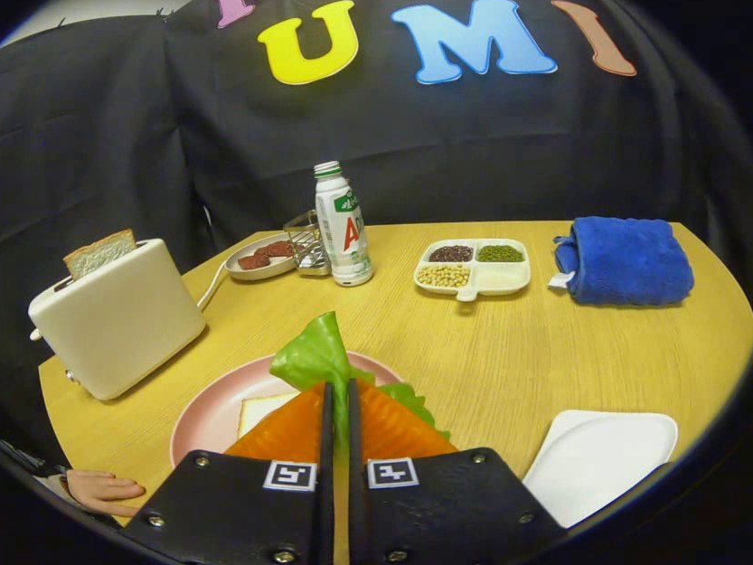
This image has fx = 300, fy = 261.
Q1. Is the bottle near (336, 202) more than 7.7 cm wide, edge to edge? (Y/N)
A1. N

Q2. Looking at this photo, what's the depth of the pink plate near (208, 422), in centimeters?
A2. 20.6 cm

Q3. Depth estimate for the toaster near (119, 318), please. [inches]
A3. 10.7 in

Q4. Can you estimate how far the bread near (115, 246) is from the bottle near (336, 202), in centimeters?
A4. 30.4 cm

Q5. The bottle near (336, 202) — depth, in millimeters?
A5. 391 mm

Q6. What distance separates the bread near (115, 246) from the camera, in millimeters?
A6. 294 mm

